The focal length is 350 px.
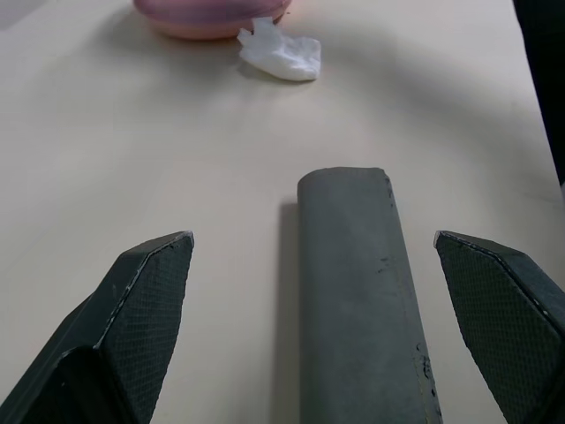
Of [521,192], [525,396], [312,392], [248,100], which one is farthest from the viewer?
[248,100]

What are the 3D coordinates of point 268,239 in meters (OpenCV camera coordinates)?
(-0.008, 0.017, 0.221)

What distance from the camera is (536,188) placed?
23.6cm

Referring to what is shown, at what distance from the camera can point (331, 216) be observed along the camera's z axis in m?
0.192

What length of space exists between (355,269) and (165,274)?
0.111 metres

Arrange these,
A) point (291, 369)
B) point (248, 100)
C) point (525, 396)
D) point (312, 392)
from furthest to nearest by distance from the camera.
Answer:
point (248, 100)
point (291, 369)
point (312, 392)
point (525, 396)

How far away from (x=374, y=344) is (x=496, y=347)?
7.9cm

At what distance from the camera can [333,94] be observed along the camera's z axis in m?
0.312

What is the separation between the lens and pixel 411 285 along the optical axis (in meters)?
0.168

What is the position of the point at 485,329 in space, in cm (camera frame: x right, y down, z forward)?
(4.5, 2.6, 7.7)

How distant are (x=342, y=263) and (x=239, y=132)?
0.527 ft

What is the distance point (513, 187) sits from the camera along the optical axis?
0.778ft

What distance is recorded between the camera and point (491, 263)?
75 mm

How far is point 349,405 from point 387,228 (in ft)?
0.293

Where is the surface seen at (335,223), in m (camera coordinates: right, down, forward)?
(0.029, 0.005, 0.189)

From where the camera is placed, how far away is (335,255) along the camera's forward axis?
0.581 ft

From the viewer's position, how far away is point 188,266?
0.319 ft

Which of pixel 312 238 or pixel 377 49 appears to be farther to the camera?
pixel 377 49

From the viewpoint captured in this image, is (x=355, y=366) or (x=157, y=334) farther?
(x=355, y=366)

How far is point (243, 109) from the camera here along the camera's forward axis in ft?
1.006

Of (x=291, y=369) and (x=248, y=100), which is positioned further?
(x=248, y=100)

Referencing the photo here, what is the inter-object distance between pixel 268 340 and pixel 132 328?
123 mm

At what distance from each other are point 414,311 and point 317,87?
0.231 meters
